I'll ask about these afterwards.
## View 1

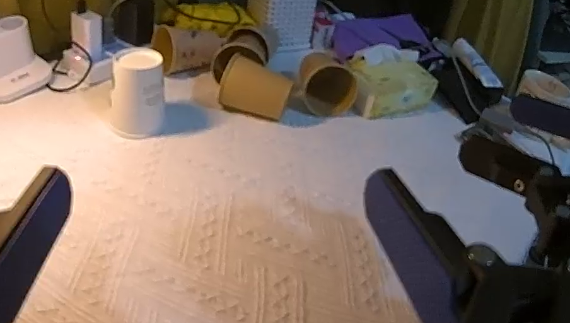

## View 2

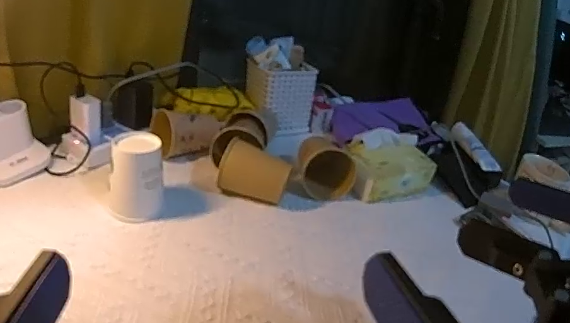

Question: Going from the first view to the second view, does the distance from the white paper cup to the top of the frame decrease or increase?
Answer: increase

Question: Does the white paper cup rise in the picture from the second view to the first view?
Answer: yes

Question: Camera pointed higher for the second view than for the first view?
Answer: yes

